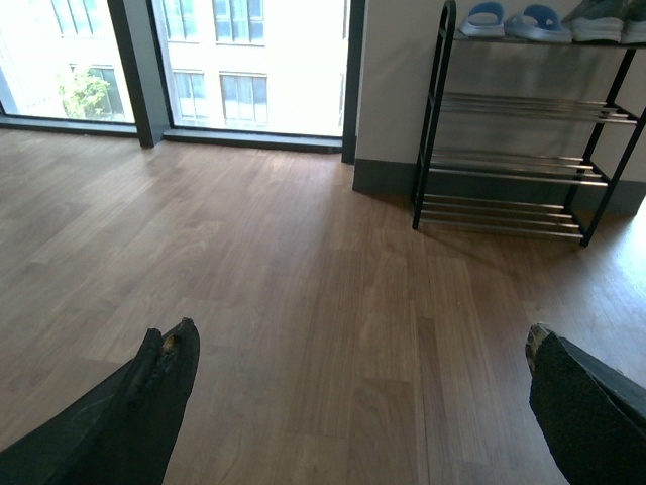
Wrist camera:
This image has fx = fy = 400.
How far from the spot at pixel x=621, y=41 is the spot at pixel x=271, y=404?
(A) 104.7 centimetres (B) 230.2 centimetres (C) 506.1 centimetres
(A) 104.7 centimetres
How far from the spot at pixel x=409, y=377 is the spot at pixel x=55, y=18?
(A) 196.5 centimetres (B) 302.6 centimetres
(A) 196.5 centimetres
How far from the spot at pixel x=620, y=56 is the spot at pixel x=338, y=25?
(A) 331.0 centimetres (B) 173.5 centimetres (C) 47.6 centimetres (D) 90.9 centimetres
(D) 90.9 centimetres
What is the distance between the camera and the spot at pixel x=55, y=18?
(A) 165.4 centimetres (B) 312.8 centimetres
(A) 165.4 centimetres
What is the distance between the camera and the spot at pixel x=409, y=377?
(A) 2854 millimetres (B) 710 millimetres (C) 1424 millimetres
(B) 710 millimetres
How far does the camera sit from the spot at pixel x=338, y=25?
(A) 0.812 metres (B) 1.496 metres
(B) 1.496 metres
